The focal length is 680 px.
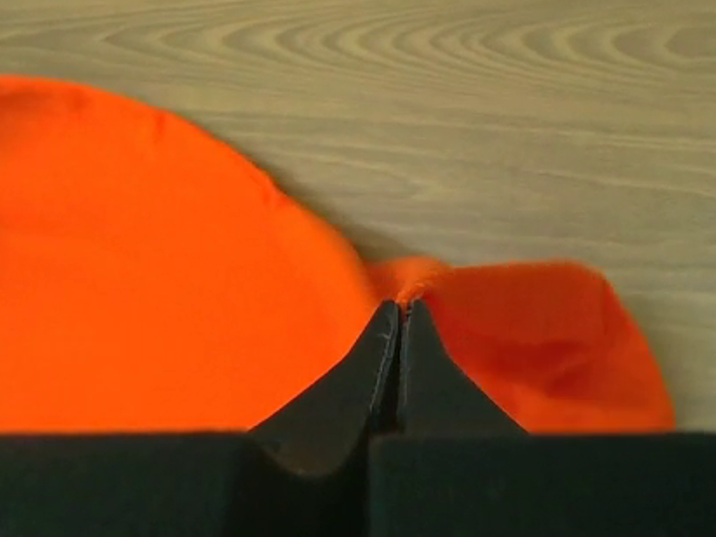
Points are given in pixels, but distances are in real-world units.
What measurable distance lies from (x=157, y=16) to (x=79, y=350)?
20.0 cm

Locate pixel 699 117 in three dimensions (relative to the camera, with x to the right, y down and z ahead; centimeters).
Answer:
(14.2, -6.3, 26.7)

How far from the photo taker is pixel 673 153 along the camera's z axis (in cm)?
26.9

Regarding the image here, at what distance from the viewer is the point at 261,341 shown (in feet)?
1.071

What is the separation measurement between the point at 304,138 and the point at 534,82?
0.119 meters

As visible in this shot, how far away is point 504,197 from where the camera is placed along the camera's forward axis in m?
0.298

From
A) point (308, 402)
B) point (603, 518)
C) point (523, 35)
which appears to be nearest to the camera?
point (603, 518)

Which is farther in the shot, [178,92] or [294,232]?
[178,92]

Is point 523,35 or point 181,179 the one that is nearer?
point 523,35

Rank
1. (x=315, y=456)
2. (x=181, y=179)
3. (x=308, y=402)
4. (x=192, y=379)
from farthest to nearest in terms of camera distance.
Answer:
(x=181, y=179) > (x=192, y=379) > (x=308, y=402) > (x=315, y=456)

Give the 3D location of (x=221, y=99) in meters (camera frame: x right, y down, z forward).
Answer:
(-0.074, -0.093, 0.380)

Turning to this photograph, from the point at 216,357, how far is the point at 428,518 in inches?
12.29

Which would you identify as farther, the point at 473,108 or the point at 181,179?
the point at 181,179

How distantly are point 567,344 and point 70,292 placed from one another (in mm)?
263

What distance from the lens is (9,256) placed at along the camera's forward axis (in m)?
0.395

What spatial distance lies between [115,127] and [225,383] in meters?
0.158

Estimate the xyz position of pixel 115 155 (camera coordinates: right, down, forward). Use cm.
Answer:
(-13.1, -6.2, 38.1)

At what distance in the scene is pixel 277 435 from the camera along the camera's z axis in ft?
0.267

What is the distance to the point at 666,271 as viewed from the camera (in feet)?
0.862

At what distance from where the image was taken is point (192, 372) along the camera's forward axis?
13.30 inches

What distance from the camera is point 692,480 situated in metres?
0.031

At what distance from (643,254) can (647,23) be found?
0.343 ft

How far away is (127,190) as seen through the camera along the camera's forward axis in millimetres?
376
